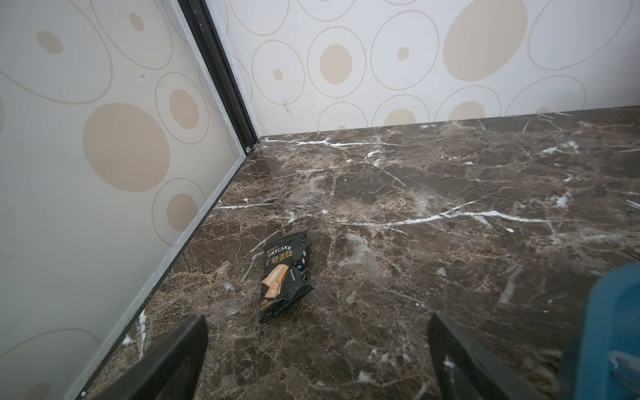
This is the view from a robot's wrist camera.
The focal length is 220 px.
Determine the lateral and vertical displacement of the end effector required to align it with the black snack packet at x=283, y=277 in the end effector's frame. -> left by 3.0 cm, down by 6.1 cm
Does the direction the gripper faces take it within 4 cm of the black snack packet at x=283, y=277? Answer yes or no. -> no
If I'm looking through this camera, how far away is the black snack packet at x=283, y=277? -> roughly 20.1 cm
